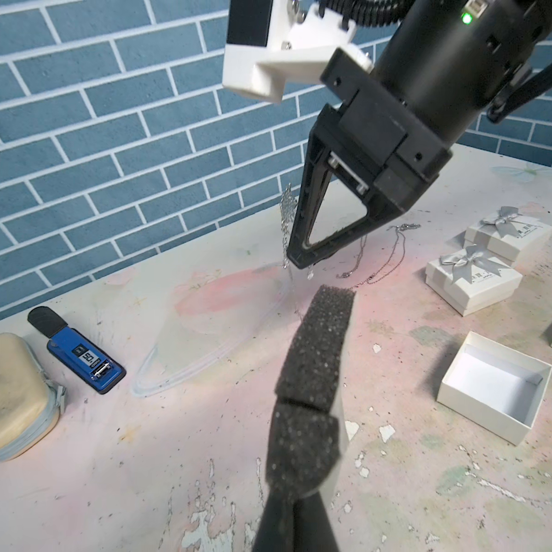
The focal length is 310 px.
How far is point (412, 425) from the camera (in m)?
0.284
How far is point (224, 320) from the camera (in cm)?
41.1
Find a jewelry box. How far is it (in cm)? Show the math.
Position in the image: (492, 382)
Edge pixels: (478, 424), (510, 348)
Apparent span = √((510 − 478)² + (424 − 348)²) = 82 px
Real span ≈ 7.9 cm
Distance from the camera = focal length × real span ÷ apparent span = 310 × 7.9 ÷ 82 = 29.9 cm
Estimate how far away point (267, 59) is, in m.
0.163
